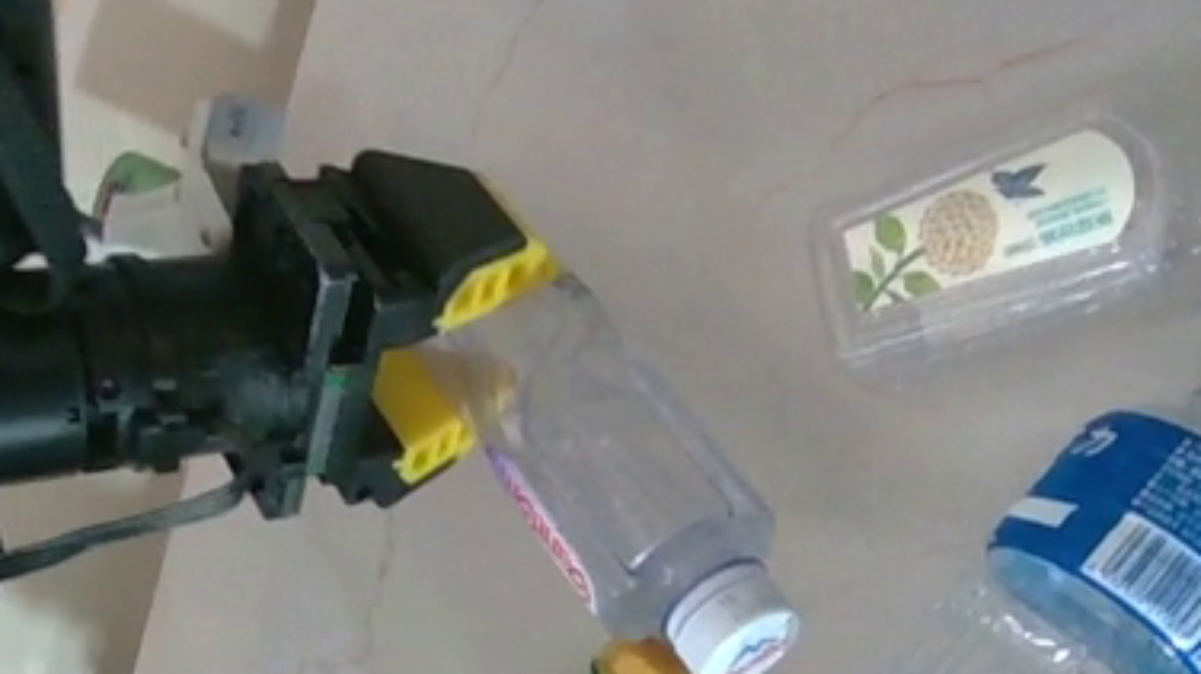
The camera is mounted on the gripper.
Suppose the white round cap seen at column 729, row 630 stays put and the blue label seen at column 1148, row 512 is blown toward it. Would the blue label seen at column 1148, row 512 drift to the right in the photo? no
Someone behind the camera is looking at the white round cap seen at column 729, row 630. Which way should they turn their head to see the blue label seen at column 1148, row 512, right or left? right
